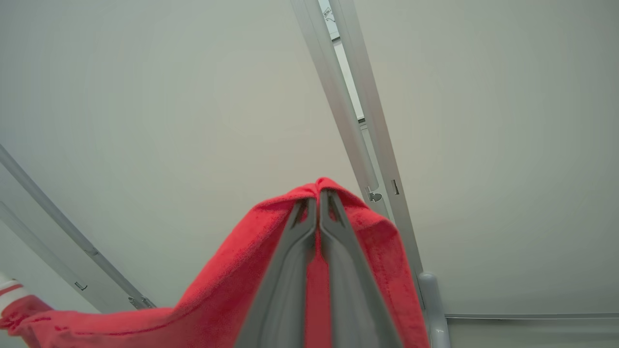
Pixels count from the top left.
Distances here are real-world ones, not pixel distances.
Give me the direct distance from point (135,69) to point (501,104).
26.9 inches.

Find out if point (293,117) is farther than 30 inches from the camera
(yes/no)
No.

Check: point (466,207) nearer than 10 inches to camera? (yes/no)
No.

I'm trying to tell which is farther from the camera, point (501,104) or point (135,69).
Point (135,69).

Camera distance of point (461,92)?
14.8 inches.

